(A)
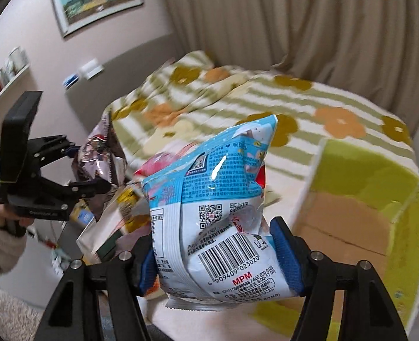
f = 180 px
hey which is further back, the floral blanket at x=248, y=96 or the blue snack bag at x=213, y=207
the floral blanket
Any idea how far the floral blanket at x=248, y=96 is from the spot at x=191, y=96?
329 millimeters
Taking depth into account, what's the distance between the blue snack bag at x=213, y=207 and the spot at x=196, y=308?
75 millimeters
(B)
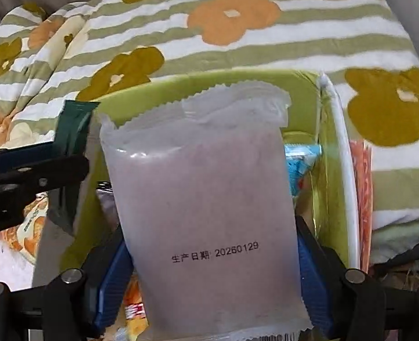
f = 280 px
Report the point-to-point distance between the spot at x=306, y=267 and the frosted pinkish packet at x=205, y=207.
44 millimeters
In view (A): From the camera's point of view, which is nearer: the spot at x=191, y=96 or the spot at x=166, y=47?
the spot at x=191, y=96
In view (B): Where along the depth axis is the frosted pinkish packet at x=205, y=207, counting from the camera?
101 millimeters
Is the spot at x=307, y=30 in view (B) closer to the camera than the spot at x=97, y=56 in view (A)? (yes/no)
yes
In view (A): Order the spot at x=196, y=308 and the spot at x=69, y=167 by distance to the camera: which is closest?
the spot at x=196, y=308
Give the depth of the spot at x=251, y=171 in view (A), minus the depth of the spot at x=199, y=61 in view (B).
-602 millimeters
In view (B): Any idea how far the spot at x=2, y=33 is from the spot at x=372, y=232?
1643 millimeters
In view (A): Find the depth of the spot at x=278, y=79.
1017 millimeters
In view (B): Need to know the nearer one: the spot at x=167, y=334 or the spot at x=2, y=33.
the spot at x=167, y=334
